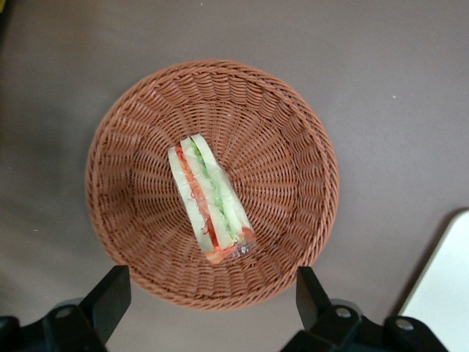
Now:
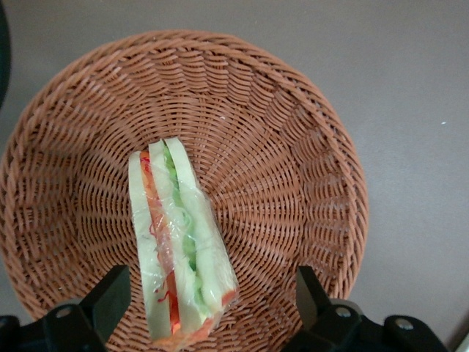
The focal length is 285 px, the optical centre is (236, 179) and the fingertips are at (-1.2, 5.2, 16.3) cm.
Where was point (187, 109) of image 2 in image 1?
[203, 113]
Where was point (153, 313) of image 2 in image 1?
[202, 240]
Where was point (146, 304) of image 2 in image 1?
[197, 236]
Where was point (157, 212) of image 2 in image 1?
[194, 184]
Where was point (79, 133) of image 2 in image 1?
[130, 140]
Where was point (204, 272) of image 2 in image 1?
[229, 214]
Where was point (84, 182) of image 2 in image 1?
[137, 174]
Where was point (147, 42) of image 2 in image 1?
[172, 72]
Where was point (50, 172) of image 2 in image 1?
[115, 169]
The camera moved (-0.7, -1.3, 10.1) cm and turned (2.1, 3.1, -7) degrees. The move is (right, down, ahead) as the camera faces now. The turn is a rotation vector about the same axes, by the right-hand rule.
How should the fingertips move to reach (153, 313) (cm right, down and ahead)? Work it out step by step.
In image 1: (202, 240)
Lens distortion: small
With the camera's turn undone = (202, 240) rotated by (-2.1, -3.1, 7) degrees = (178, 246)
Parallax in y = 246 - 313 = -67 px
Pixels from centre = 246 - 179 = 67 px
Depth = (focal length · move down - pixels from centre · move ahead) / parallax = (285 · (-1.3) - 67 · 10.1) / (-67) = (-370.5 - 676.7) / (-67) = -1047.2 / (-67) = 15.6 cm
Right of the camera = (x - centre x) · depth / focal length = (153 - 236) · 15.6 / 285 = -4.5 cm
Down from the camera = (y - centre y) · depth / focal length = (313 - 179) · 15.6 / 285 = 7.3 cm
From the fingertips = (right, down, depth) - fingertips = (-4.5, 7.3, 15.6) - (-1.2, 5.2, 16.3) = (-3.3, 2.1, -0.7) cm
Between the fingers? no
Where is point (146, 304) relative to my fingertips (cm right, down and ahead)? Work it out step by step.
In image 1: (197, 236)
Lens distortion: small
With the camera's turn undone = (197, 236) rotated by (-2.1, -3.1, 7) degrees = (173, 241)
Parallax in y = 241 - 304 = -63 px
Pixels from centre = 241 - 179 = 62 px
Depth = (focal length · move down - pixels from centre · move ahead) / parallax = (285 · (-1.3) - 62 · 10.1) / (-63) = (-370.5 - 626.2) / (-63) = -996.7 / (-63) = 15.8 cm
Right of the camera = (x - centre x) · depth / focal length = (146 - 236) · 15.8 / 285 = -5.0 cm
Down from the camera = (y - centre y) · depth / focal length = (304 - 179) · 15.8 / 285 = 6.9 cm
From the fingertips = (right, down, depth) - fingertips = (-5.0, 6.9, 15.8) - (-1.2, 5.2, 16.3) = (-3.8, 1.7, -0.5) cm
Between the fingers? maybe
